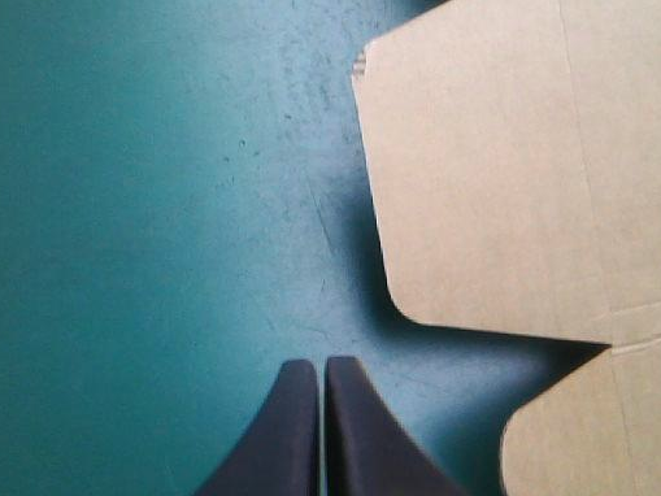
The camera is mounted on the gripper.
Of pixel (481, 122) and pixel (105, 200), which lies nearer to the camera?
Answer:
pixel (481, 122)
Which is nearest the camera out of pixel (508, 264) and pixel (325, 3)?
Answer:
pixel (508, 264)
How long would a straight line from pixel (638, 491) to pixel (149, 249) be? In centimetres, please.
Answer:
roughly 24.1 centimeters
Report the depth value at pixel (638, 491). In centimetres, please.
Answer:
roughly 25.2 centimeters
